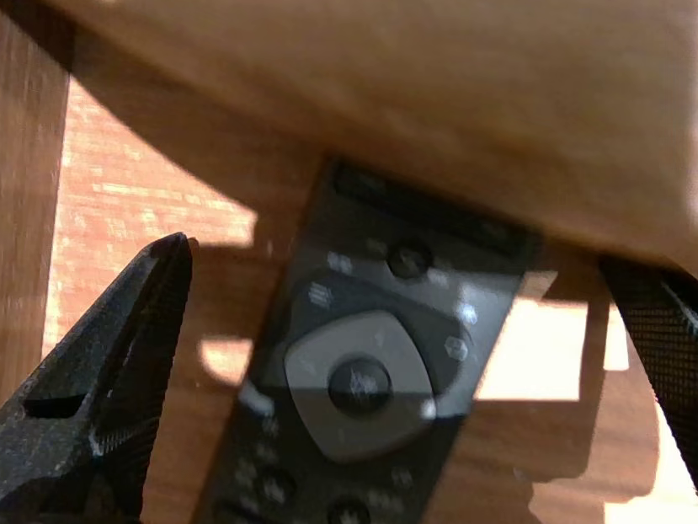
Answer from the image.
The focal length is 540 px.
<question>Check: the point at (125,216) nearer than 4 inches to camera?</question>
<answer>nope</answer>
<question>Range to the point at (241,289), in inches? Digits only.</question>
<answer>5.8</answer>
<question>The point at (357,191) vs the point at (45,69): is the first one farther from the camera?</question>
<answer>nope</answer>
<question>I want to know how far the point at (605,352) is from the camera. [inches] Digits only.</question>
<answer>5.4</answer>
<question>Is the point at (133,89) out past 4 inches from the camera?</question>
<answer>yep</answer>
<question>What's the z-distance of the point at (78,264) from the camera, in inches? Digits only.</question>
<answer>5.9</answer>
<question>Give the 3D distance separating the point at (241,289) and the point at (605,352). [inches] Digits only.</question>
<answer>3.8</answer>
